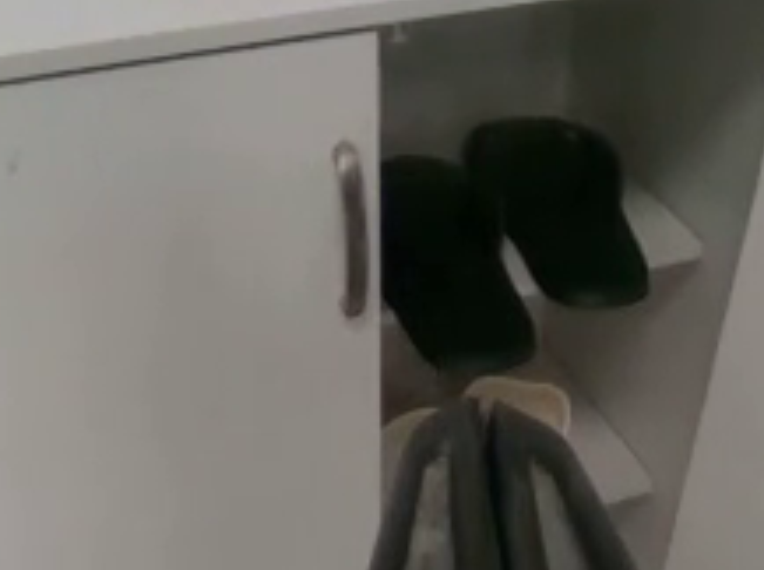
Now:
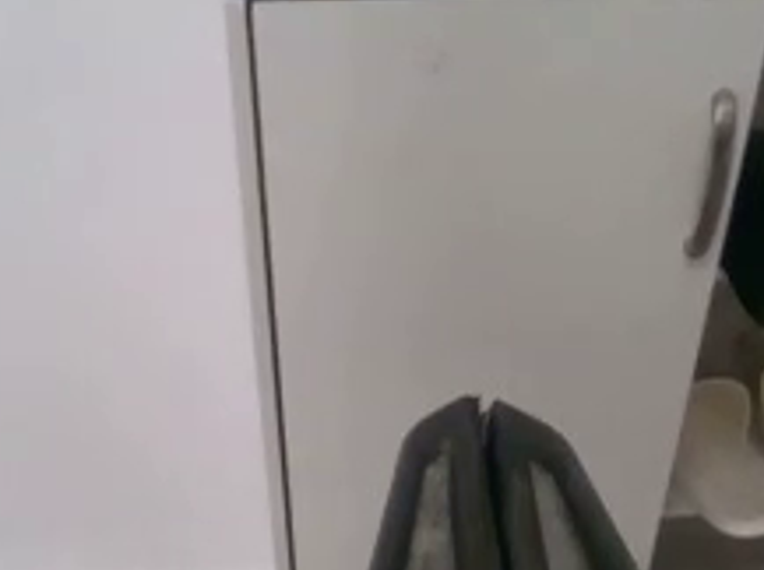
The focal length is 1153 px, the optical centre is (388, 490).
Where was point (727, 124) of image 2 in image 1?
[353, 176]
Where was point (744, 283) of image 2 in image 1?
[414, 326]
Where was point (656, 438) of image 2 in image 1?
[357, 499]
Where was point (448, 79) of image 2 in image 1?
[30, 173]
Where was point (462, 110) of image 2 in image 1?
[56, 205]
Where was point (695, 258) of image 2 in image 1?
[353, 316]
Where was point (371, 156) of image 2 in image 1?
out of view
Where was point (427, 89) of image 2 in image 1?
[8, 188]
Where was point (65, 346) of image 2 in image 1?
out of view
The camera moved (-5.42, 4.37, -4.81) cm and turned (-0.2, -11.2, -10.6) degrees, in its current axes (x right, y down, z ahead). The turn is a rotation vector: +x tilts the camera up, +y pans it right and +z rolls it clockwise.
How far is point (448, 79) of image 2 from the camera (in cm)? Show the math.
In image 1: (30, 173)
Lens distortion: small
Without the rotation = (30, 173) rotated by (0.2, 11.2, 10.6) degrees = (326, 142)
Shift in x = 326 − 448 = -122 px
Pixels from centre = 326 − 388 = -62 px
Depth = (focal length × move right − pixels from centre × move ahead) ÷ shift = (1153 × (-5.42) − (-62) × (-4.81)) ÷ (-122) = (-6249.26 − 298.22) ÷ (-122) = -6547.48 ÷ (-122) = 53.7 cm
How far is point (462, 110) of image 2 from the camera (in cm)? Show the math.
In image 1: (56, 205)
Lens distortion: small
Without the rotation = (56, 205) rotated by (0.2, 11.2, 10.6) degrees = (344, 176)
Shift in x = 344 − 462 = -118 px
Pixels from centre = 344 − 388 = -44 px
Depth = (focal length × move right − pixels from centre × move ahead) ÷ shift = (1153 × (-5.42) − (-44) × (-4.81)) ÷ (-118) = (-6249.26 − 211.64) ÷ (-118) = -6460.9 ÷ (-118) = 54.8 cm
